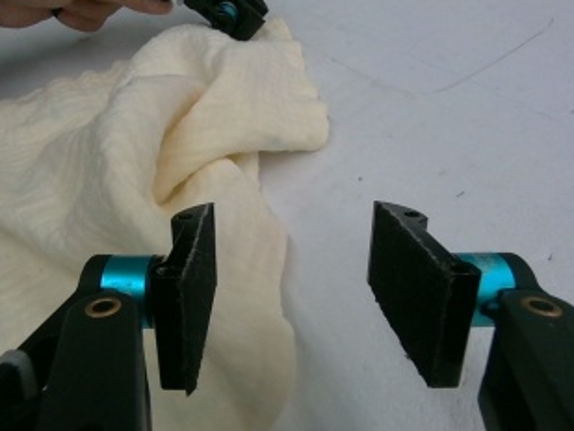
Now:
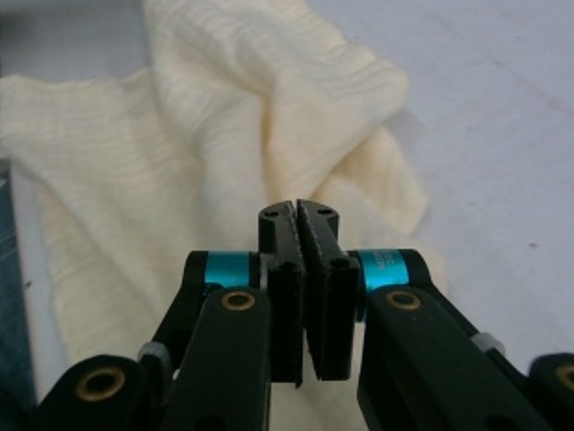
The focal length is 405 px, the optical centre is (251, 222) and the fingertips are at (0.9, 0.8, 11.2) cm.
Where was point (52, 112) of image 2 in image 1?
out of view
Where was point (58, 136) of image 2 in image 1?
out of view
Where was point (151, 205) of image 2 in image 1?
[44, 193]
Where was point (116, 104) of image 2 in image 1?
[11, 118]
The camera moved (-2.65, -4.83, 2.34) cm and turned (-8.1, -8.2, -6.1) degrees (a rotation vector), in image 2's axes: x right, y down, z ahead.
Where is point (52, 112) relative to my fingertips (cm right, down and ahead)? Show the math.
In image 1: out of view, so can't triangulate
Estimated depth ~ 24.8 cm
Right of the camera = (x - centre x) * depth / focal length = (52 - 251) * 24.8 / 405 = -12.2 cm
Down from the camera = (y - centre y) * depth / focal length = (112 - 222) * 24.8 / 405 = -6.7 cm
Offset = (right, down, depth) - fingertips = (-12.2, -6.7, 24.8) - (0.9, 0.8, 11.2) = (-13.1, -7.5, 13.6) cm
If I closed now, would that point be between the fingertips? no
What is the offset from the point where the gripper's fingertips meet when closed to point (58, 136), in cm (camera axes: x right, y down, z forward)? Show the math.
In image 1: out of view, so can't triangulate
Estimated depth ~ 23.5 cm
Right of the camera = (x - centre x) * depth / focal length = (58 - 251) * 23.5 / 405 = -11.2 cm
Down from the camera = (y - centre y) * depth / focal length = (136 - 222) * 23.5 / 405 = -5.0 cm
Offset = (right, down, depth) - fingertips = (-11.2, -5.0, 23.5) - (0.9, 0.8, 11.2) = (-12.1, -5.8, 12.3) cm
If I closed now, would that point be between the fingertips? no
